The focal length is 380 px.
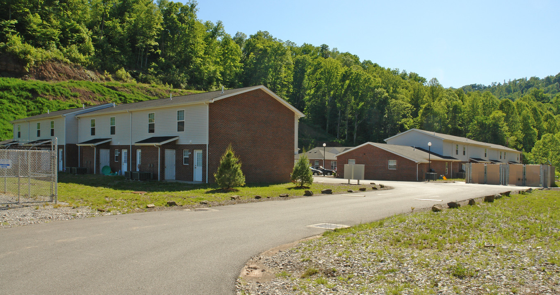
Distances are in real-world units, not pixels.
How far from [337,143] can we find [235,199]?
61078mm

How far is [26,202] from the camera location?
13953 mm

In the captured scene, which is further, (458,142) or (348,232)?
(458,142)

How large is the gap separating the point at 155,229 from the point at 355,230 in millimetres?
5327

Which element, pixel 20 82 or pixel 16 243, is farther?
pixel 20 82

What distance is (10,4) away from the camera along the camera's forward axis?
59.2 m

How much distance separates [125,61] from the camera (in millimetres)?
72875

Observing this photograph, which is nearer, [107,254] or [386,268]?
[386,268]

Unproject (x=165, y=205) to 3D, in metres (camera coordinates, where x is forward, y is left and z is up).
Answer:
(15.18, 4.60, -2.34)

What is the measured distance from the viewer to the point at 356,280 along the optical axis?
586 cm

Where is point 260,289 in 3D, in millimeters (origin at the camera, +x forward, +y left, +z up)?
(5727, 294, -2143)

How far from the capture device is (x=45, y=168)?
1798 cm

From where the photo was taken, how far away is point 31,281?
583 centimetres

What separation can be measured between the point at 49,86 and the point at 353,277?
5617 cm

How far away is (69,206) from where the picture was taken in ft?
45.3

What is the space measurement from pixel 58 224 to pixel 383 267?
923 cm

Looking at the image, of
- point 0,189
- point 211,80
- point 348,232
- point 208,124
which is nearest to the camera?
point 348,232

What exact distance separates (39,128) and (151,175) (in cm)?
2144

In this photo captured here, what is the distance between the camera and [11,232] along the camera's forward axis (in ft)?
31.3

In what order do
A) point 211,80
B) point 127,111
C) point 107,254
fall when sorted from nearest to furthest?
point 107,254, point 127,111, point 211,80

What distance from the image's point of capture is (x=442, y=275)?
593 cm

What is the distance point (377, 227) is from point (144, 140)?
806 inches

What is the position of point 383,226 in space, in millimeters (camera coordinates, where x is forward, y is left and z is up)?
(10422, -2830, -2166)
